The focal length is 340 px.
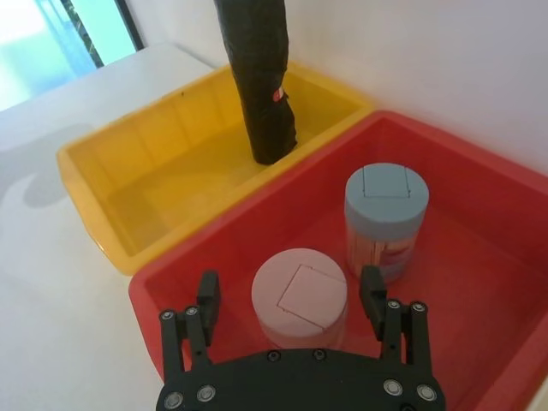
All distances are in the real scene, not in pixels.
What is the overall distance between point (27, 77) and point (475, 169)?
1763 mm

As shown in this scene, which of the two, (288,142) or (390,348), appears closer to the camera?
(390,348)

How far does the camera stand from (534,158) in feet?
0.765

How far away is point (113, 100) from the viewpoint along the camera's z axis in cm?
49.9

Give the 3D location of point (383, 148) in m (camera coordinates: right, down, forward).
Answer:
(0.094, -0.049, 0.291)

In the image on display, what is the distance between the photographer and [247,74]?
10.92 inches

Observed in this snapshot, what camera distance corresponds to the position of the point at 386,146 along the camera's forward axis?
288 mm

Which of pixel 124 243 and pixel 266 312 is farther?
pixel 124 243

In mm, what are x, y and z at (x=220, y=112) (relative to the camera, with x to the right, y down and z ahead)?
(-62, -105, 387)

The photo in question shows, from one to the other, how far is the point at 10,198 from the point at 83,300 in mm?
196

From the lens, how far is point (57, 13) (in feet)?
4.449

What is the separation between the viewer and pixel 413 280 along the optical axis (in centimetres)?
25.3

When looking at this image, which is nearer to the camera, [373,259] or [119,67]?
[373,259]

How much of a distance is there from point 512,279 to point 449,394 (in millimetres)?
98

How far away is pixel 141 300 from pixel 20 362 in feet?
0.481

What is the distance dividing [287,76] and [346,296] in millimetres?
255

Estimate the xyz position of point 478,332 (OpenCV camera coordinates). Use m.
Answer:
(0.136, 0.085, 0.223)

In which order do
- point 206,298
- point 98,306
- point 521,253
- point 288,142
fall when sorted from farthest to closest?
point 288,142
point 98,306
point 521,253
point 206,298

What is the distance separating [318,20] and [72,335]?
346 millimetres

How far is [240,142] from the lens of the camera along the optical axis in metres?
0.386

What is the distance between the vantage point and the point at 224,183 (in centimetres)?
34.7

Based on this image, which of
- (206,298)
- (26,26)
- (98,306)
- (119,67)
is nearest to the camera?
(206,298)

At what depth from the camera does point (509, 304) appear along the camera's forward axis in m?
0.231
